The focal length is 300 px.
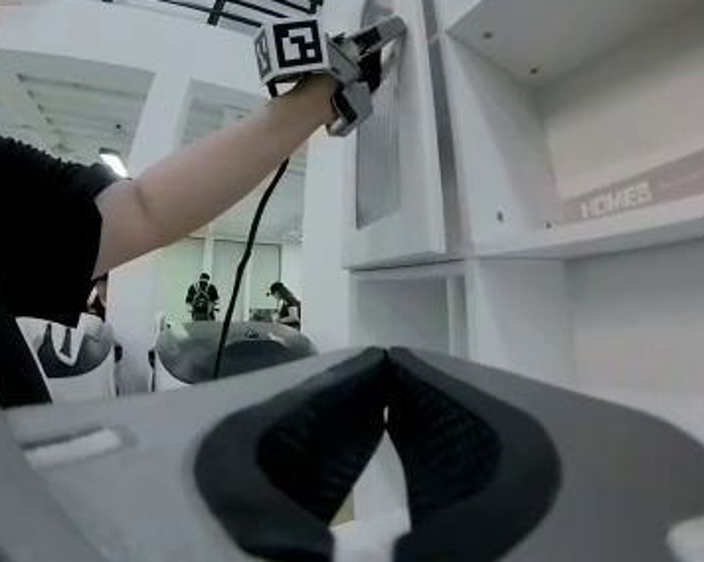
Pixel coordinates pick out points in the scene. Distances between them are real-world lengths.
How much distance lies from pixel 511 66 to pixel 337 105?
1.029 feet

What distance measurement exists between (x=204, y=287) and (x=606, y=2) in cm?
557.4

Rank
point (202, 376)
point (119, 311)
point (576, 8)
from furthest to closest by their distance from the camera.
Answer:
point (119, 311) → point (202, 376) → point (576, 8)

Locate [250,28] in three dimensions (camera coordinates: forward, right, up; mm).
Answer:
(1748, -875, 1901)

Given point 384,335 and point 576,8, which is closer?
point 576,8

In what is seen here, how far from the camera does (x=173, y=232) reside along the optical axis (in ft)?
1.066

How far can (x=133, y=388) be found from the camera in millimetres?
1350

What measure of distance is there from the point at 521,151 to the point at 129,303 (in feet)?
5.519

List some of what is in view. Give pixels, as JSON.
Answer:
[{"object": "door", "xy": [392, 123]}]

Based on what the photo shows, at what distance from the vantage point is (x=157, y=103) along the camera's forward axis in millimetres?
1328

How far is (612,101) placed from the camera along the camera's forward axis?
29.7cm

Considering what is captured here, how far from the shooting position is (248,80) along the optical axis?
1.550 m

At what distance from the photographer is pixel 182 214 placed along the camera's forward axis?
0.316 meters

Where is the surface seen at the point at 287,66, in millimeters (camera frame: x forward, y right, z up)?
(268, -78, 229)

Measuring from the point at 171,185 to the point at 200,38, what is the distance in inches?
75.32

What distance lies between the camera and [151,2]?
136.4 cm

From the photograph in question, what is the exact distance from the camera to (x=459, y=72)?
0.316m

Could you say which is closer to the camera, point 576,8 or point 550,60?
point 576,8
